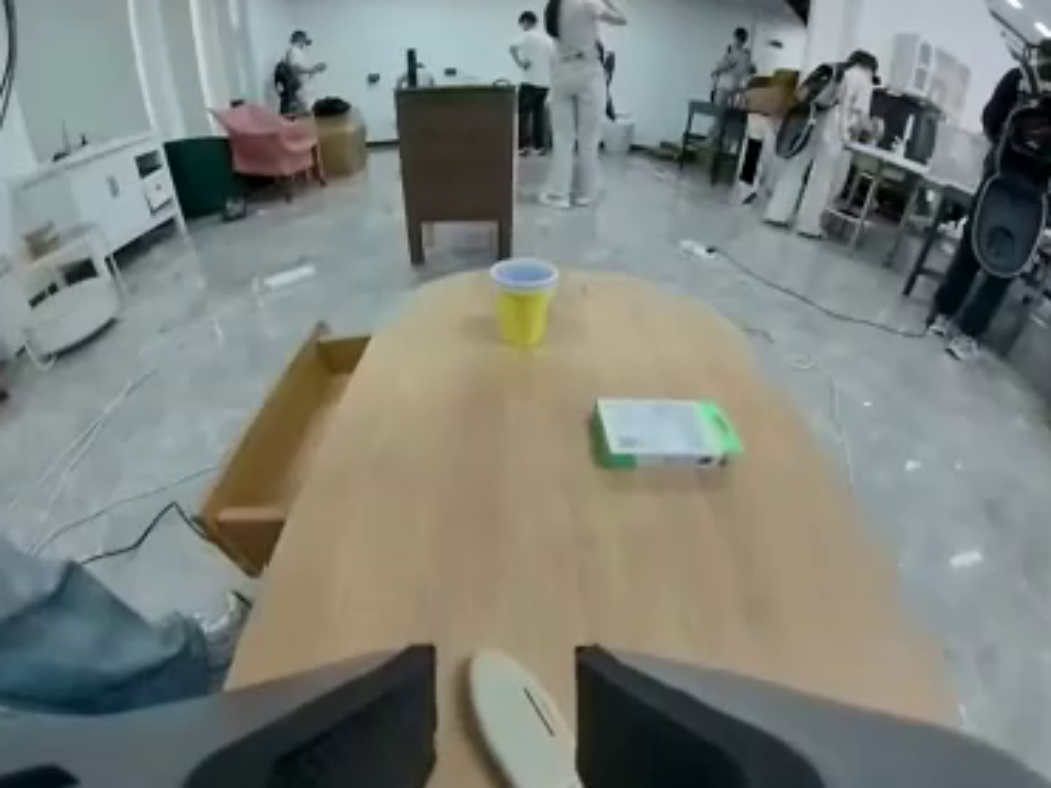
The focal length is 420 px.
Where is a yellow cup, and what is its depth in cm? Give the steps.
Position in the image: (525, 279)
Edge pixels: (524, 259), (524, 344)
Size in pixels = 344 − 259 = 85 px
Real size ≈ 10.0 cm
Depth = focal length × real size / size in pixels = 420 × 10.0 / 85 = 49.4 cm
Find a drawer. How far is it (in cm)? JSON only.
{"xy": [267, 471], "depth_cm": 46.8}
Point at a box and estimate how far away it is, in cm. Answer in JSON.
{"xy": [633, 432], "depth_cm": 35.4}
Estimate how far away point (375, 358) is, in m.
0.478
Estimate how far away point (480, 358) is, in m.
0.474
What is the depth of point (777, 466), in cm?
34.9
